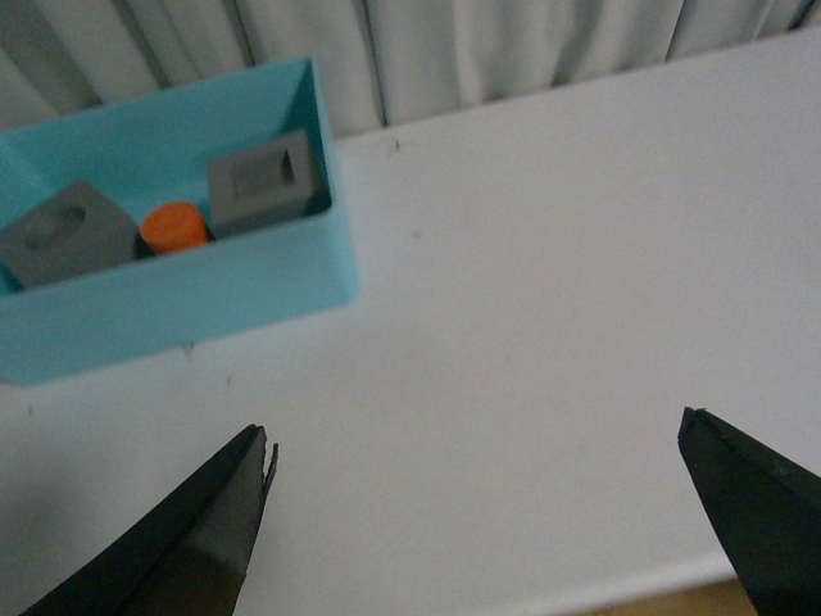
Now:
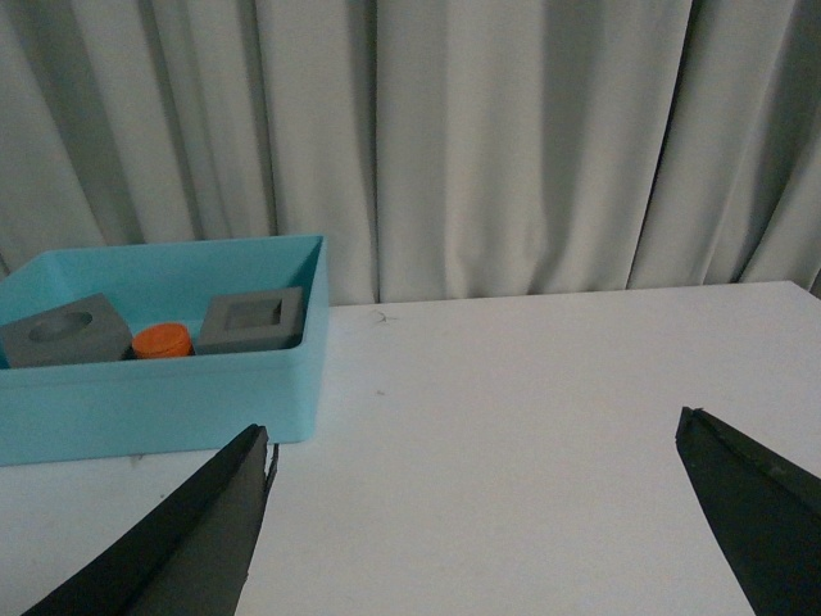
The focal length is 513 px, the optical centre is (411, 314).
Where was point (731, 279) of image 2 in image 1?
[792, 24]
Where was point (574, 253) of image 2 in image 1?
[607, 26]
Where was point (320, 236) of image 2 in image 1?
[307, 59]
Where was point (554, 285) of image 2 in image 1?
[584, 70]
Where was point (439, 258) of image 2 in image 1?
[450, 61]
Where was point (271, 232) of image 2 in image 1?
[246, 60]
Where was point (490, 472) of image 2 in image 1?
[549, 303]
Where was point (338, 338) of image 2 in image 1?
[353, 178]
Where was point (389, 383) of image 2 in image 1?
[422, 221]
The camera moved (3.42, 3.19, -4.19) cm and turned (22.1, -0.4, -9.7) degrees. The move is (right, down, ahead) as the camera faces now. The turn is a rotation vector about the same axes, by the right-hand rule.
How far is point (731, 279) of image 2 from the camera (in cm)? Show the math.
In image 1: (792, 24)
Lens distortion: small
Without the rotation = (792, 24) rotated by (-22.1, 0.4, 9.7) degrees = (781, 305)
Disparity in x = 781 - 731 = 50 px
Pixels from centre = 781 - 411 = 370 px
Depth = (focal length * move right - pixels from centre * move ahead) / disparity = (513 * 3.42 - 370 * (-4.19)) / 50 = (1754.46 - (-1550.3)) / 50 = 3304.76 / 50 = 66.1 cm
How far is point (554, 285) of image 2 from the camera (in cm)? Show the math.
In image 1: (584, 70)
Lens distortion: small
Without the rotation = (584, 70) rotated by (-22.1, 0.4, 9.7) degrees = (592, 312)
Disparity in x = 592 - 554 = 38 px
Pixels from centre = 592 - 411 = 181 px
Depth = (focal length * move right - pixels from centre * move ahead) / disparity = (513 * 3.42 - 181 * (-4.19)) / 38 = (1754.46 - (-758.39)) / 38 = 2512.85 / 38 = 66.1 cm
